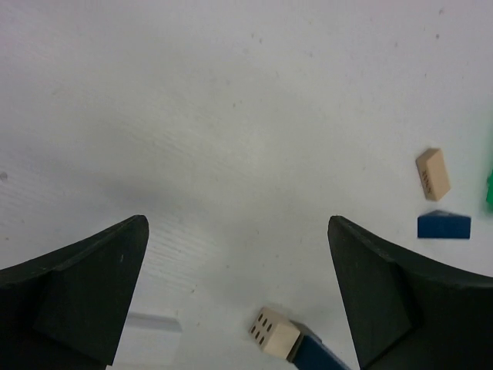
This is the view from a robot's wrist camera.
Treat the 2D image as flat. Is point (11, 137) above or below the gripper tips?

above

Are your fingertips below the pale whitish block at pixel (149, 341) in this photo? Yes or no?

no

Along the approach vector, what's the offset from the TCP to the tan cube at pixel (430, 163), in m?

0.173

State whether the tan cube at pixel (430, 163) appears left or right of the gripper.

right

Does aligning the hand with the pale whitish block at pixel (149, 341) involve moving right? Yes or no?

no

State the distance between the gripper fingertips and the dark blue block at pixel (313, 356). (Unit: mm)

183

